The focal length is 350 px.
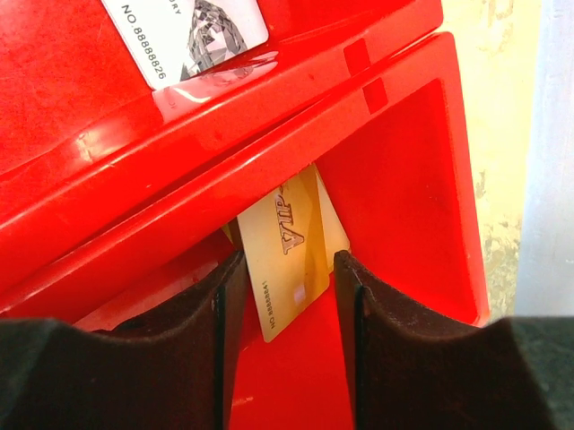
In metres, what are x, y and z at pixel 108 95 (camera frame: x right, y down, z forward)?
(-0.063, -0.043, 0.120)

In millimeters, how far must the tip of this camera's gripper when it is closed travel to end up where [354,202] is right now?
42

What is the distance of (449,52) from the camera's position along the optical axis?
97 millimetres

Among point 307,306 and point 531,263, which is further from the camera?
point 531,263

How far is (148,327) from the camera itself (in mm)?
70

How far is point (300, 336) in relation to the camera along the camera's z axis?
0.175 metres

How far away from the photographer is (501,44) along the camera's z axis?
9.49 inches

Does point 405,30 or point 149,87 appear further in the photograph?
point 149,87

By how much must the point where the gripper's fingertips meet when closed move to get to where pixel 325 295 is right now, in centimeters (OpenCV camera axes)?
(1.8, 2.4, 3.9)

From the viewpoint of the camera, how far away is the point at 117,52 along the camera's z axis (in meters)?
0.118

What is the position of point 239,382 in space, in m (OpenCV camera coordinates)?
(-0.024, 0.075, 0.161)

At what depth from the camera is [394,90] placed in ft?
0.292

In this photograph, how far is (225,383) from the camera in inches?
3.92

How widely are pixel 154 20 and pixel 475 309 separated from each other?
164 millimetres

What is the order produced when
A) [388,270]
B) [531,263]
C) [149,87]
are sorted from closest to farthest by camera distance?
[149,87] < [388,270] < [531,263]

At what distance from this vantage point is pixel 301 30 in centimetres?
13.0

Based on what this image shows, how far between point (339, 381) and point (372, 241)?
6.6cm

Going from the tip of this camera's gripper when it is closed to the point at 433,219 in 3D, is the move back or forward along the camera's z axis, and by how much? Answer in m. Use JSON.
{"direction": "back", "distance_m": 0.018}

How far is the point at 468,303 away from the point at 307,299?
2.85 inches

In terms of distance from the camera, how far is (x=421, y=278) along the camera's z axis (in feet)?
0.522

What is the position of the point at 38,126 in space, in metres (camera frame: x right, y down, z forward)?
(-0.082, -0.030, 0.112)

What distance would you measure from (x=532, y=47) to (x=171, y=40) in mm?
270

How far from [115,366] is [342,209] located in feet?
0.468

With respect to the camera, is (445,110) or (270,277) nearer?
(445,110)

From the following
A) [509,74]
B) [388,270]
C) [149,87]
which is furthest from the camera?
[509,74]

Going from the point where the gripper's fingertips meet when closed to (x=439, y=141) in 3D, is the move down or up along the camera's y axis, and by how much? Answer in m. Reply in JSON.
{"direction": "up", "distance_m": 0.040}
